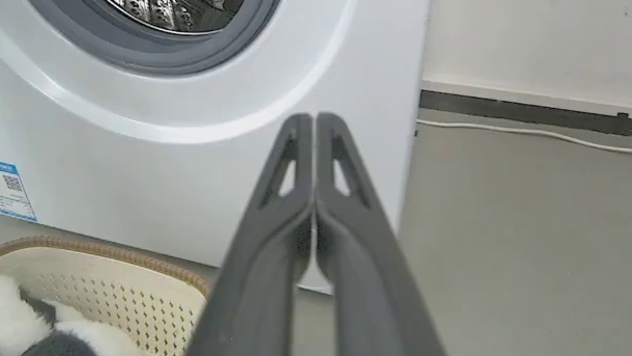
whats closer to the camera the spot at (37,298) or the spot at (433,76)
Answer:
spot at (37,298)
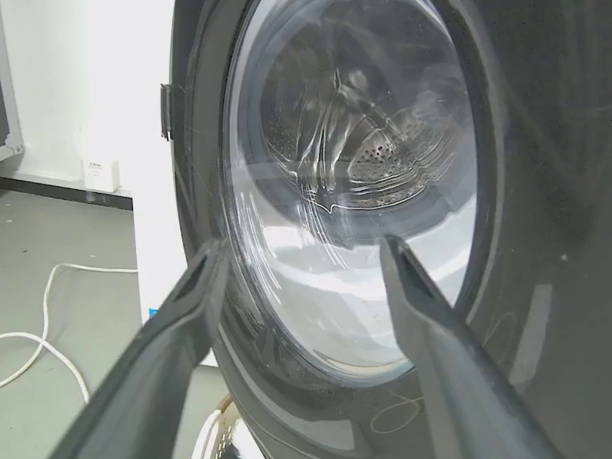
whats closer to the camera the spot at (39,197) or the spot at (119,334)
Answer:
spot at (119,334)
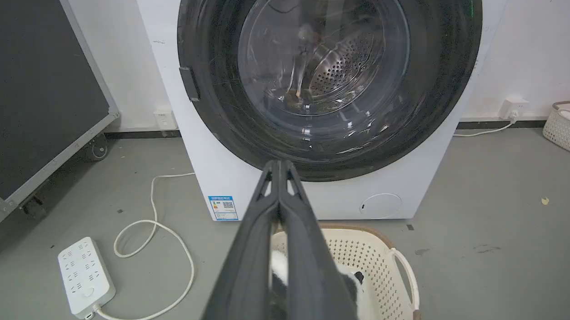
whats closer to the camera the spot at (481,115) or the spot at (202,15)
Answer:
spot at (202,15)
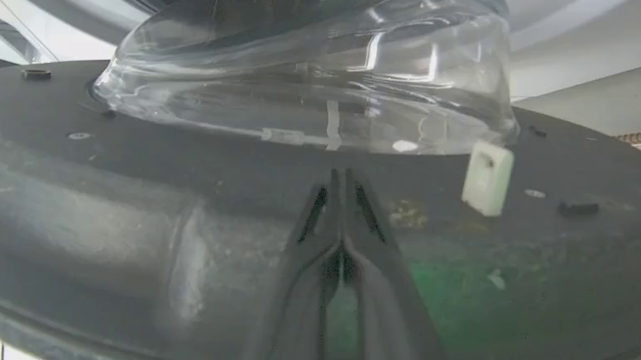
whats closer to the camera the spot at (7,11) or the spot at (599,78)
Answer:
spot at (7,11)
